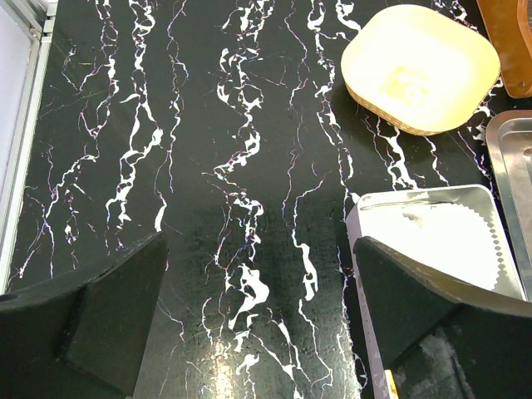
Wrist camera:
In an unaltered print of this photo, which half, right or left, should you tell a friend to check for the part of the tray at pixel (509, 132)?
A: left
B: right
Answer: B
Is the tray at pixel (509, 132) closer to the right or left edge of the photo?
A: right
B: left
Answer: A
